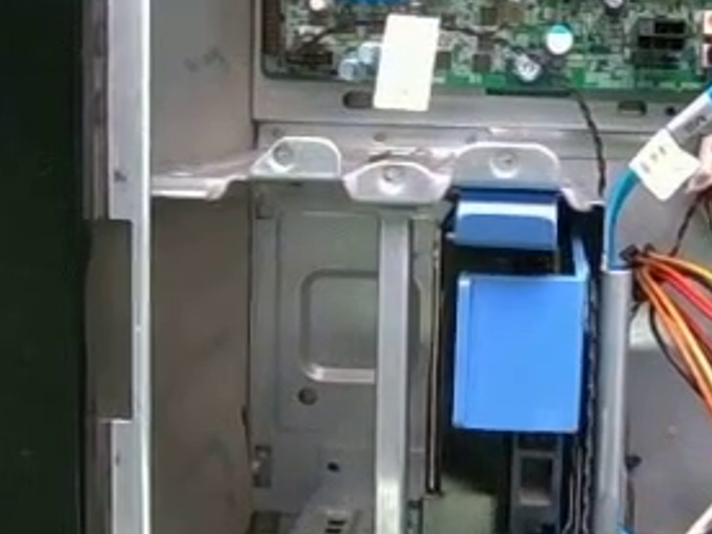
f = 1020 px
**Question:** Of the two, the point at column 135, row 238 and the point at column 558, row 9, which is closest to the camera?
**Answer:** That's the point at column 135, row 238.

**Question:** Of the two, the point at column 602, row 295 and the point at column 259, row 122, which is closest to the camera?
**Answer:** That's the point at column 602, row 295.

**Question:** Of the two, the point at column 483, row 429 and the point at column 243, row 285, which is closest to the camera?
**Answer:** That's the point at column 483, row 429.

